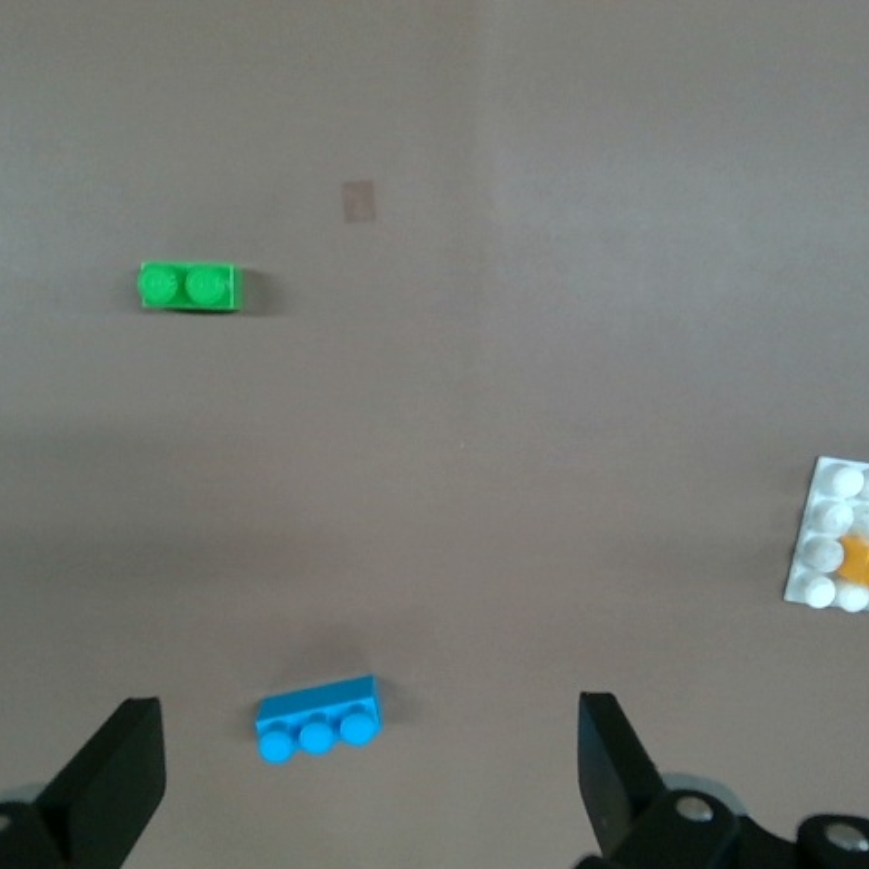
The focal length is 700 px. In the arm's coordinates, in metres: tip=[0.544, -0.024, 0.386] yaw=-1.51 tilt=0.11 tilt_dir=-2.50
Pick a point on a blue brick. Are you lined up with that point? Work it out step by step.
Blue brick: at (319, 719)
Spot straight below the gripper: (375, 433)
Error right in the picture ≈ -0.050 m
Error up in the picture ≈ -0.219 m
Picture right, in the arm's axes = (cos(yaw), sin(yaw)) = (cos(-1.51), sin(-1.51)) = (0.061, -0.998)
Picture up, in the arm's axes = (-sin(yaw), cos(yaw)) = (0.998, 0.061)
Move = error right × picture right + error up × picture up = -0.050 × (0.061, -0.998) + (-0.219) × (0.998, 0.061) = (-0.222, 0.037) m
Target = tip + move = (0.544, -0.024) + (-0.222, 0.037) = (0.322, 0.013) m
Length of the move = √((-0.222)² + 0.037²) = 0.225 m
Lined up (within 0.02 m)? 0.225 ≥ 0.02, so no
